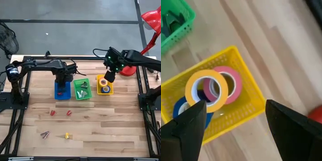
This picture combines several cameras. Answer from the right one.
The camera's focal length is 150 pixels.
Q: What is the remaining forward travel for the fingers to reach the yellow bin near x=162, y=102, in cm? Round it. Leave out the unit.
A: 11
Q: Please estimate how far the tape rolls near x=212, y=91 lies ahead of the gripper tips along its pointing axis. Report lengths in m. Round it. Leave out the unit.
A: 0.11
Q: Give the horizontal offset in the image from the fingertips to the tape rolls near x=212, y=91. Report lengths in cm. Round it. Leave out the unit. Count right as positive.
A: -3
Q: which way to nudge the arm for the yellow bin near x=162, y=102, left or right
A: left
